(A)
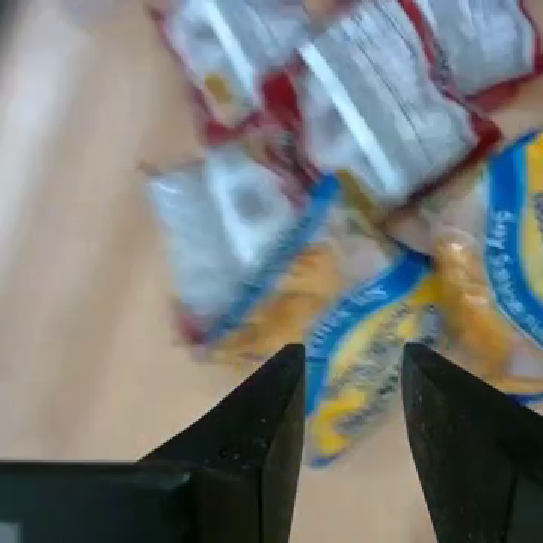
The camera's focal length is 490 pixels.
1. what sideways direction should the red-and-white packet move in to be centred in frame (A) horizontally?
left
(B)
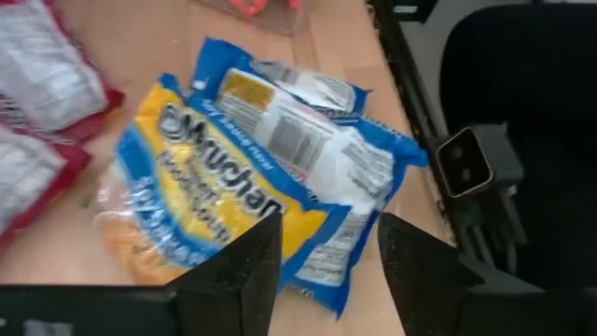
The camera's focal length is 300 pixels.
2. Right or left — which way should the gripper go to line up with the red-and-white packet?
left
